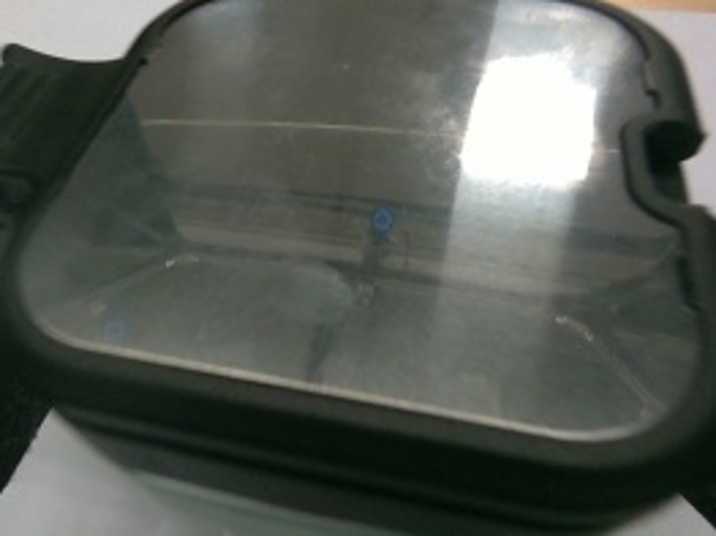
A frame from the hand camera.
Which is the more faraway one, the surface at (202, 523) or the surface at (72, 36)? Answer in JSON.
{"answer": "surface at (72, 36)"}
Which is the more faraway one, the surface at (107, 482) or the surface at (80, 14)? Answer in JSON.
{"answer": "surface at (80, 14)"}
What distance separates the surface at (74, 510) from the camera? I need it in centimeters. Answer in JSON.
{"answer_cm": 12.7}
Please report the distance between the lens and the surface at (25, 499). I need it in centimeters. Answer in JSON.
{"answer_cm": 12.7}
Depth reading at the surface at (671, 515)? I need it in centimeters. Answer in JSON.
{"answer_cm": 13.1}
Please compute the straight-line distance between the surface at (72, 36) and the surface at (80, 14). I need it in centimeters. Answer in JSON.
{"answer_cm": 1.7}
